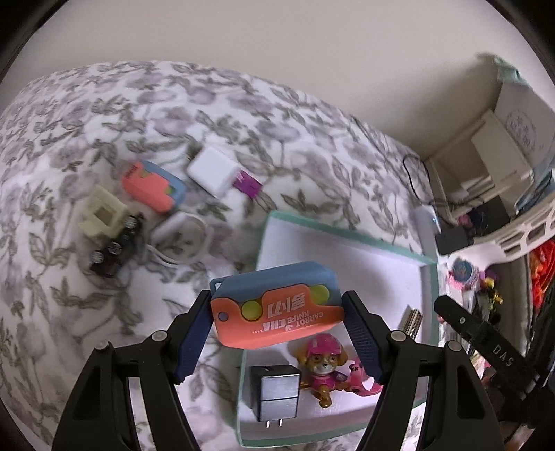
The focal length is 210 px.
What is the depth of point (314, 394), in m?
0.172
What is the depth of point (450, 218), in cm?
40.4
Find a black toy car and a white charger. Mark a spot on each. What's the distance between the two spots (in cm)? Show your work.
Black toy car: at (107, 260), depth ≈ 13.7 cm
White charger: at (214, 171), depth ≈ 20.1 cm
Difference across the image ≈ 11.8 cm
Depth difference = 20.1 − 13.7 = 6.4 cm
Straight-line distance = √(difference across the image² + depth difference²) = √(11.8² + 6.4²) = 13.4 cm
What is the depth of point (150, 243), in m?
0.159
